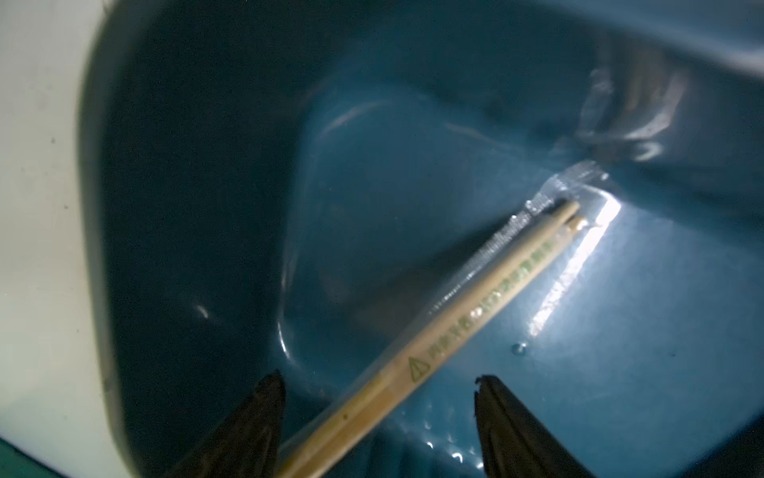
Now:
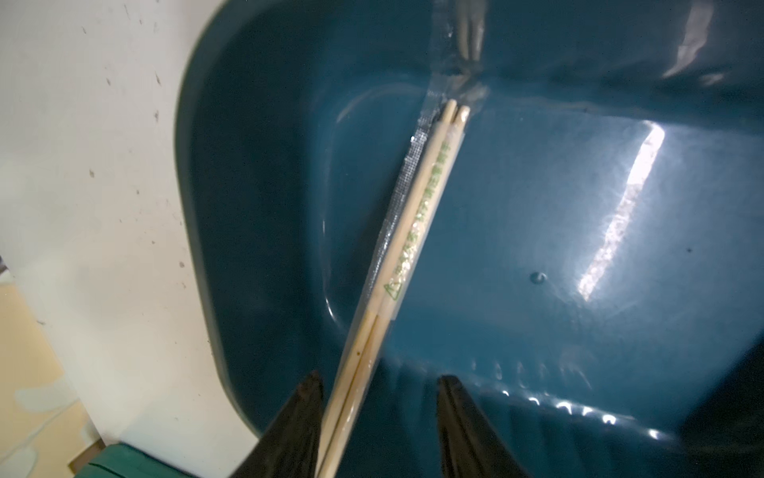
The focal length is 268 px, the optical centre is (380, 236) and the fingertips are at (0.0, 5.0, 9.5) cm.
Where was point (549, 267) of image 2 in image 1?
[532, 342]
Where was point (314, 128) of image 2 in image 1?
[303, 130]
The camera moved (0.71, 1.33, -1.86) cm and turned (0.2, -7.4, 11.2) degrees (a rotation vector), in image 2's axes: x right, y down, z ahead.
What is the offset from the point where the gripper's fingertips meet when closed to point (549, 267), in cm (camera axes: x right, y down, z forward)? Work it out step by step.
In image 1: (532, 342)
Lens distortion: small
With the camera's turn undone = (532, 342) rotated by (-0.2, 7.4, -11.2) degrees = (602, 315)
Shift in x = 602 − 549 = 53 px
Pixels from centre = 602 − 380 = 222 px
Depth = (focal length × move right − pixels from centre × move ahead) / shift = (268 × 0.71 − 222 × (-1.86)) / 53 = (190.28 − (-412.92)) / 53 = 603.2 / 53 = 11.4 cm
Right of the camera = (x − centre x) × depth / focal length = (549 − 380) × 11.4 / 268 = 7.2 cm
Down from the camera = (y − centre y) × depth / focal length = (267 − 236) × 11.4 / 268 = 1.3 cm
From the fingertips = (right, down, depth) − fingertips = (7.2, 1.3, 11.4) − (0.0, 5.0, 9.5) = (7.2, -3.7, 1.9) cm
Between the fingers? no
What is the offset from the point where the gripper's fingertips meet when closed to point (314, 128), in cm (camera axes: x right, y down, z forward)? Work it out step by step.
In image 1: (303, 130)
Lens distortion: small, but non-square pixels can throw off triangulation
Depth by eye ≈ 11.5 cm
Right of the camera ≈ -2.9 cm
Down from the camera ≈ -4.4 cm
From the fingertips = (right, down, depth) − fingertips = (-2.9, -4.4, 11.5) − (0.0, 5.0, 9.5) = (-2.9, -9.4, 2.0) cm
Between the fingers? no
